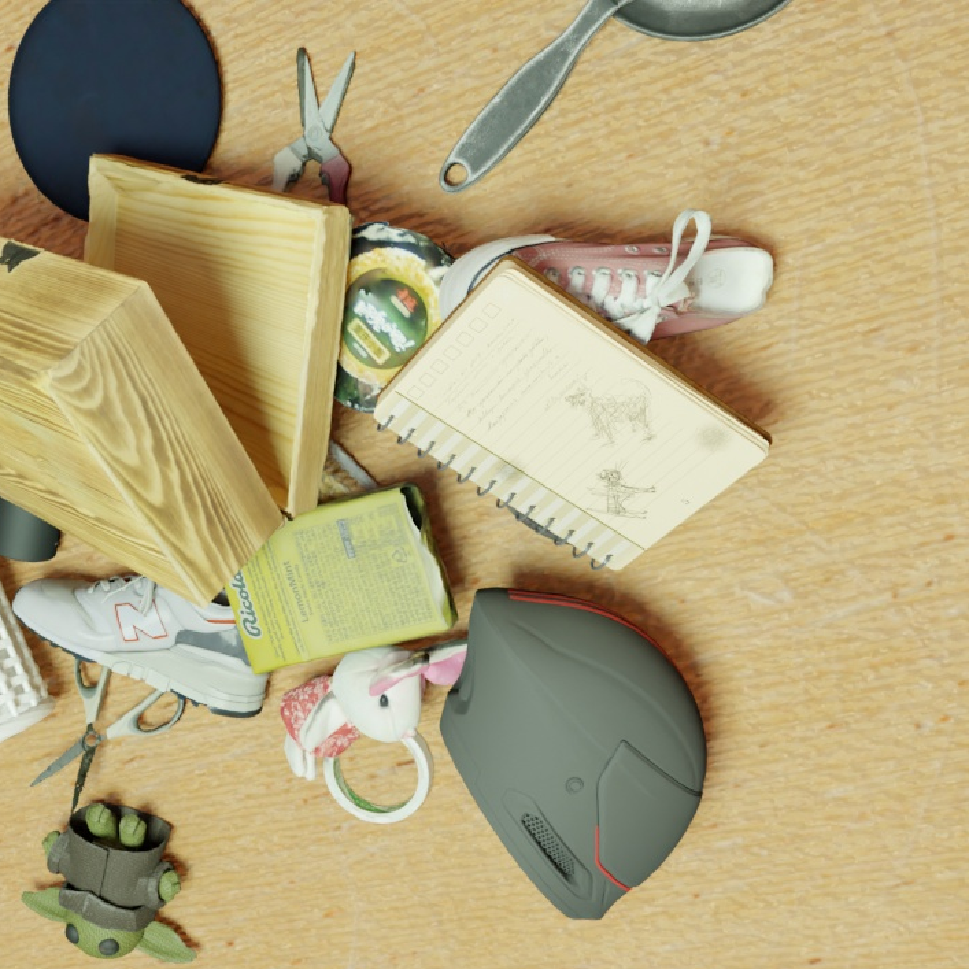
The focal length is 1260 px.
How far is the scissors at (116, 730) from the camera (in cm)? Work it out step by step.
Edge pixels: (79, 658), (32, 785)
Actual size across the view ≈ 12.3 cm
Size in the image = sqrt((79 - 32)^2 + (785 - 658)^2) = 135 px
Depth = focal length * actual size / size in the image = 1260 * 12.3 / 135 = 114.8 cm
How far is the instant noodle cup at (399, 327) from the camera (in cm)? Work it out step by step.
Edge pixels: (388, 224), (366, 413)
Actual size across the view ≈ 14.4 cm
Size in the image = sqrt((388 - 366)^2 + (413 - 224)^2) = 190 px
Depth = focal length * actual size / size in the image = 1260 * 14.4 / 190 = 95.5 cm
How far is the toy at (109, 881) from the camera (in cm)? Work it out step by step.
Edge pixels: (23, 892), (178, 892)
Actual size across the view ≈ 14.2 cm
Size in the image = 178 - 23 = 155 px
Depth = focal length * actual size / size in the image = 1260 * 14.2 / 155 = 115.4 cm
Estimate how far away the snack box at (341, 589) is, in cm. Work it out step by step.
Edge pixels: (233, 610), (438, 556)
Actual size across the view ≈ 16.5 cm
Size in the image = sqrt((438 - 233)^2 + (610 - 556)^2) = 212 px
Depth = focal length * actual size / size in the image = 1260 * 16.5 / 212 = 98.1 cm
